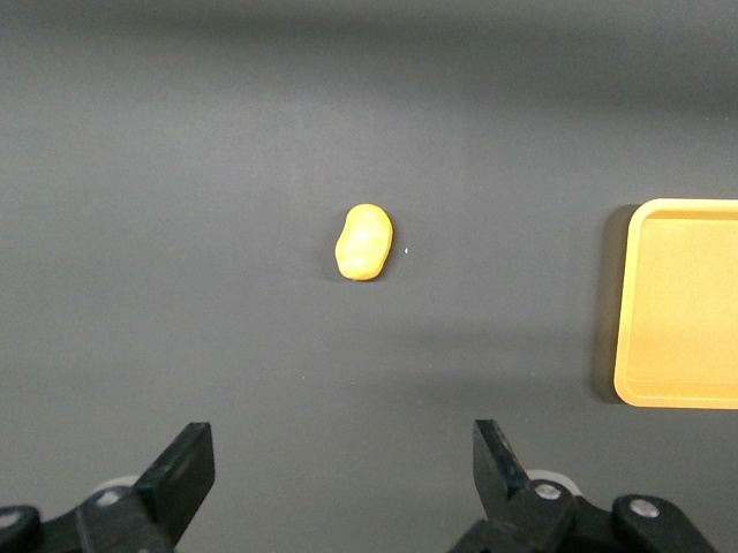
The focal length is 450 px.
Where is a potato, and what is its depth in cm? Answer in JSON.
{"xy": [363, 243], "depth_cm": 53.0}
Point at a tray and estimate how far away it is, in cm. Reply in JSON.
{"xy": [679, 398], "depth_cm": 55.8}
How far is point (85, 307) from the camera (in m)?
0.60
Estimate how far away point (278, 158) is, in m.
0.57
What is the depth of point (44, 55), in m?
0.56
